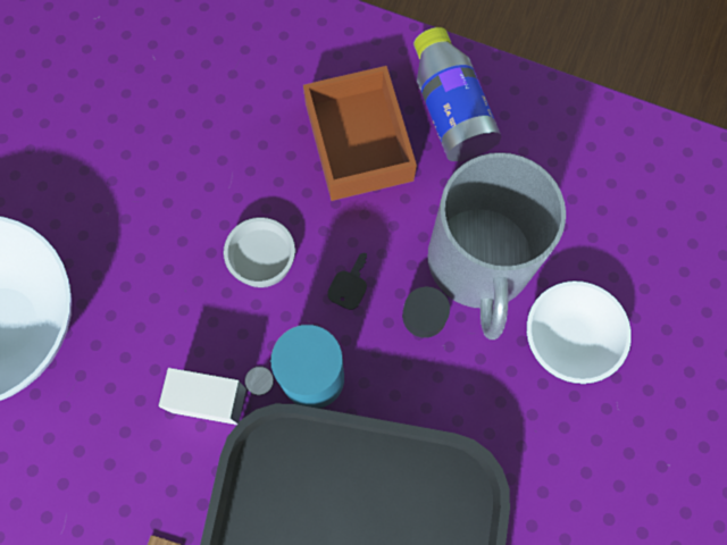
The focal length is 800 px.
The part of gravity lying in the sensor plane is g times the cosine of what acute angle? 74°
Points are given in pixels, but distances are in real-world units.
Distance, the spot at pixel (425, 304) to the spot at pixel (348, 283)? 6.8 centimetres
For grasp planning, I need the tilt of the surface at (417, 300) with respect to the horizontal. 0°
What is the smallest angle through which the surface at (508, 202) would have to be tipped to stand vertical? 0°
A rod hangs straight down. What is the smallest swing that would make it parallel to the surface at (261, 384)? 90°
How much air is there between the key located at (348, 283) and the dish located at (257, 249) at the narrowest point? 3.6 centimetres
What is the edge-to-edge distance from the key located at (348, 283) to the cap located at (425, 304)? 3.4 centimetres
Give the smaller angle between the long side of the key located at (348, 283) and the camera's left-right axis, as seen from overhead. 64°
